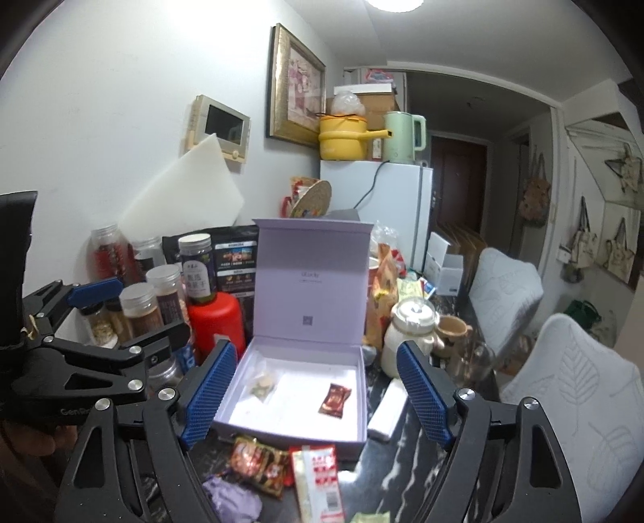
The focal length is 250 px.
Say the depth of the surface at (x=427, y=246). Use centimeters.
101.4

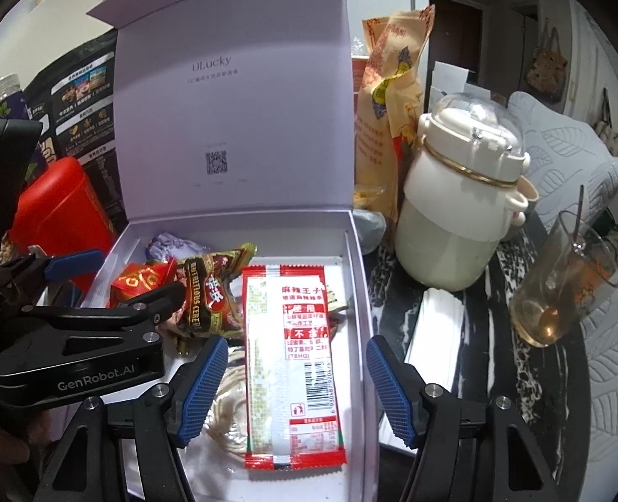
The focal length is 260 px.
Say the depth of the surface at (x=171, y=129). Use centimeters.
18.0

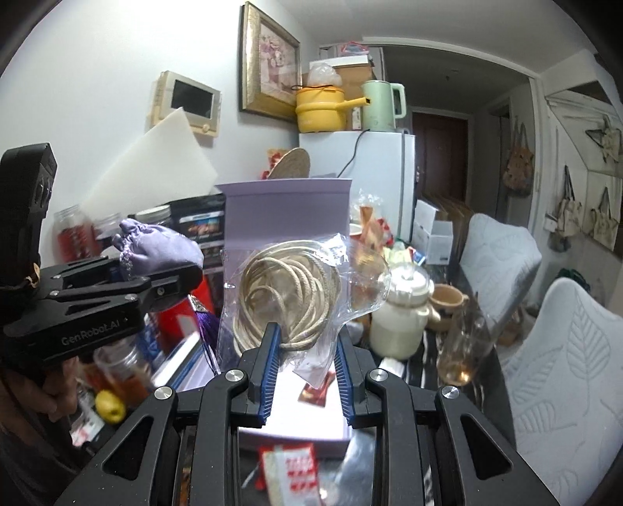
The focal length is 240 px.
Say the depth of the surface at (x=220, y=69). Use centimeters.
53.5

